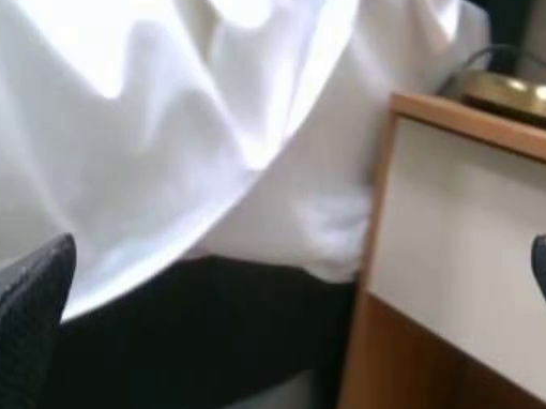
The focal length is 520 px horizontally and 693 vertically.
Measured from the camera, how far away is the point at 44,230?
244 millimetres

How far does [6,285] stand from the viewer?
0.305 feet

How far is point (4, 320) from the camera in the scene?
8.8cm

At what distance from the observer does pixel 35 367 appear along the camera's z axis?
0.100 metres

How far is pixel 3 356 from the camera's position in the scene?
0.088 m

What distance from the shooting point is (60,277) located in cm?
10.8
